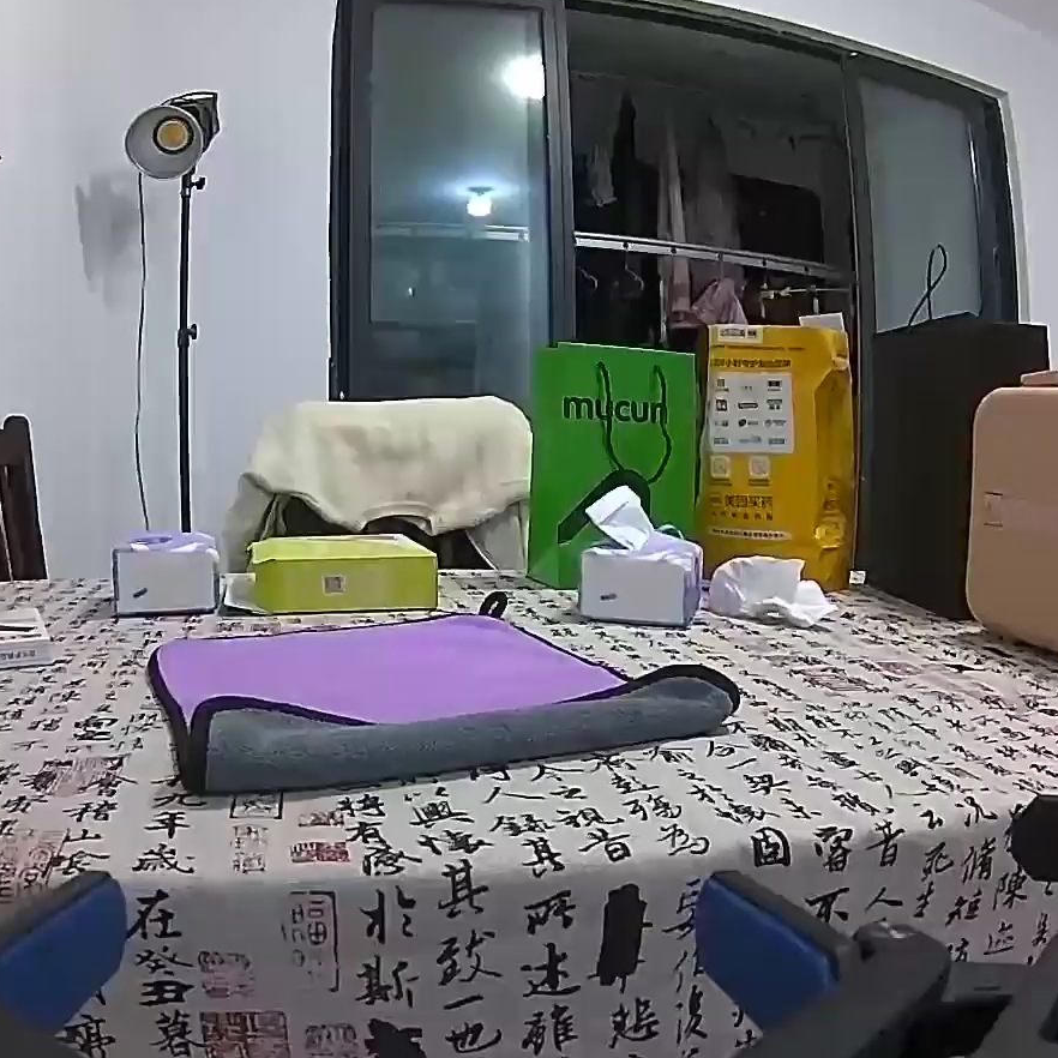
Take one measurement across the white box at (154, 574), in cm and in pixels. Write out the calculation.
Physical span ~ 10.0 cm
Opposite edges: (113, 576), (218, 572)
Apparent span = sqrt((218 - 113)**2 + (576 - 572)**2) = 105 px
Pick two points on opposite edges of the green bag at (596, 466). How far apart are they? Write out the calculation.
Physical span ~ 19.1 cm
Opposite edges: (531, 464), (699, 470)
Apparent span = sqrt((699 - 531)**2 + (470 - 464)**2) = 168 px
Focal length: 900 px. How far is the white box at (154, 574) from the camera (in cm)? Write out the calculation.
Distance = focal length * physical span / apparent span = 900 * 10.0 / 105 = 85.7 cm
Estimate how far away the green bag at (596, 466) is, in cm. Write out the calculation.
Distance = focal length * physical span / apparent span = 900 * 19.1 / 168 = 102.3 cm
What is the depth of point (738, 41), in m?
2.280
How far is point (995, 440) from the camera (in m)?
0.678
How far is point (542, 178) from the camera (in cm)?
229.3
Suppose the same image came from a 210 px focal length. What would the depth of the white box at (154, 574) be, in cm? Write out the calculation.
Distance = focal length * physical span / apparent span = 210 * 10.0 / 105 = 20.0 cm
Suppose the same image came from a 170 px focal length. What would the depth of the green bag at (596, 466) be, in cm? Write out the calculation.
Distance = focal length * physical span / apparent span = 170 * 19.1 / 168 = 19.3 cm
